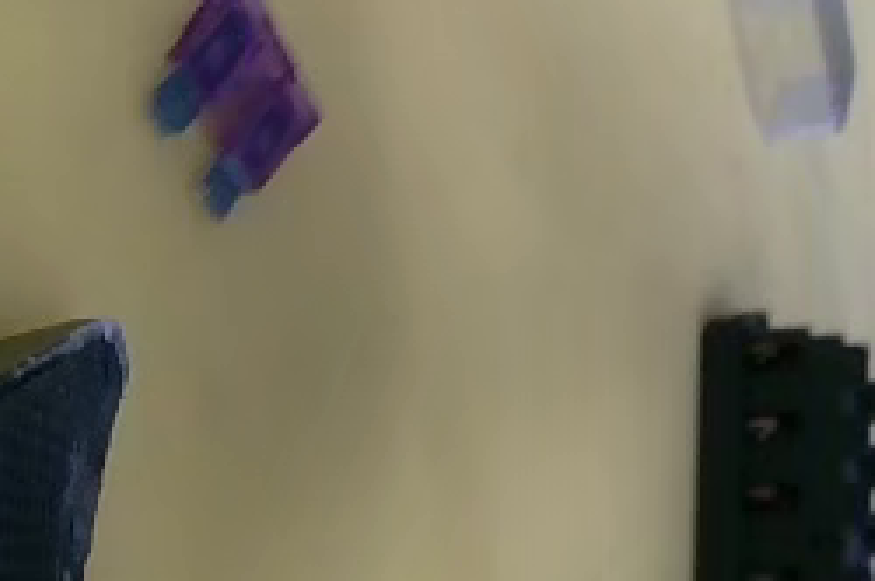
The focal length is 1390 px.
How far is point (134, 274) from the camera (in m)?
0.115
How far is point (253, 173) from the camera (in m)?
0.130
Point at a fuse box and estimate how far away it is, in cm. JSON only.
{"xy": [792, 565], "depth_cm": 27.0}
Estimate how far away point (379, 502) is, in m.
0.150
